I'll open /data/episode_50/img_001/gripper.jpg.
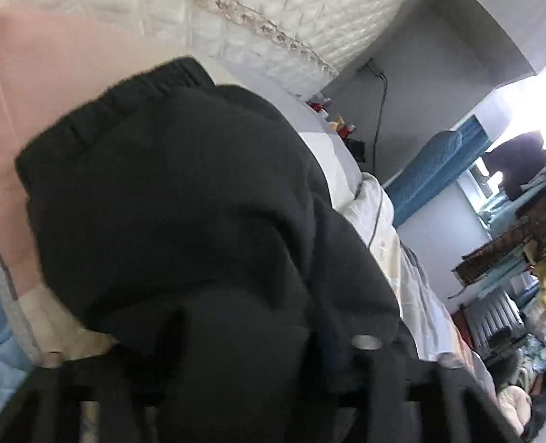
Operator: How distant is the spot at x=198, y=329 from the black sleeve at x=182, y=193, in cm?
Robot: 4.2
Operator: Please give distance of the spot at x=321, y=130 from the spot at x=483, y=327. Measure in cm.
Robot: 216.1
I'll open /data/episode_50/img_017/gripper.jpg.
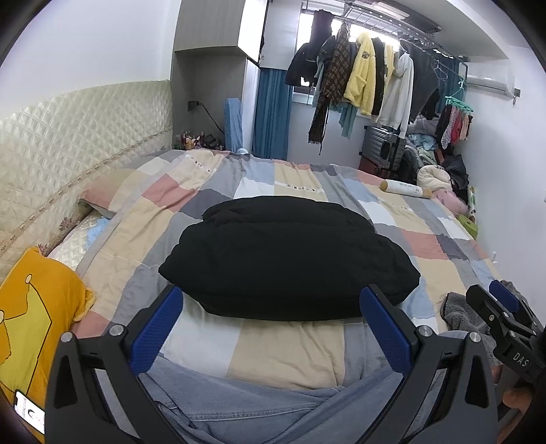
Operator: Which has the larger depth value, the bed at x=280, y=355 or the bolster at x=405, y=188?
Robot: bolster
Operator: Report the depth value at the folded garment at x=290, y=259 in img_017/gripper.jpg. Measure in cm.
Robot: 37.7
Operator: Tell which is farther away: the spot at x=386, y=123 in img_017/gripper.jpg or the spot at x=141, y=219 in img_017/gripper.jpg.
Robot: spot at x=386, y=123 in img_017/gripper.jpg
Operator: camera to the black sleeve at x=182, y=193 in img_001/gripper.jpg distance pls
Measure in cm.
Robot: 8.9
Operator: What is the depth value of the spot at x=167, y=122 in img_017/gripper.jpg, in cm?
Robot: 112.6
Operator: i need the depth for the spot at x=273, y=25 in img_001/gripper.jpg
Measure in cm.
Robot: 34.6
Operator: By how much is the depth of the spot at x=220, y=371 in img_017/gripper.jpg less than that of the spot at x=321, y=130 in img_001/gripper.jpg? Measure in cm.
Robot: 9.6
